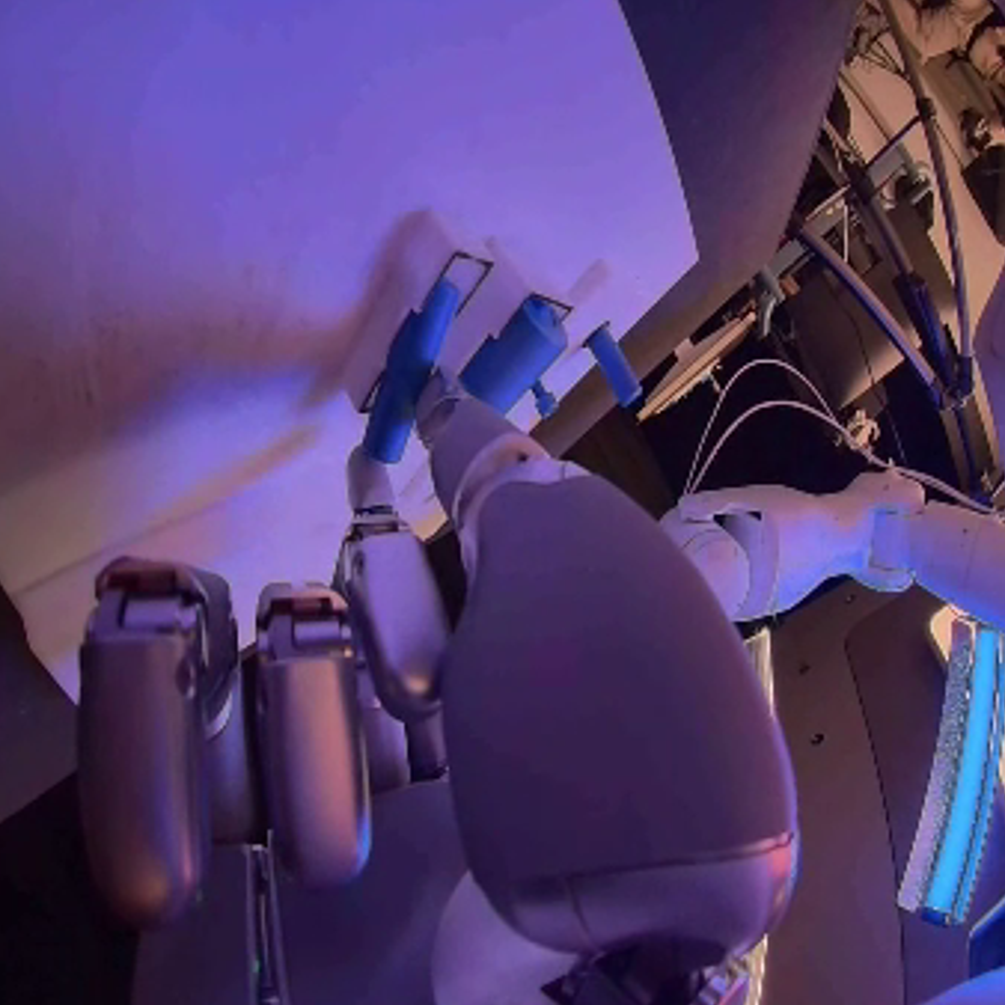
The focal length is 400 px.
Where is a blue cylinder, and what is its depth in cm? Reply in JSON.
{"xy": [503, 367], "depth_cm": 13.4}
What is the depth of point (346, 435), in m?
0.162
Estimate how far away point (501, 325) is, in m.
0.126
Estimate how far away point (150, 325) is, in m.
0.063
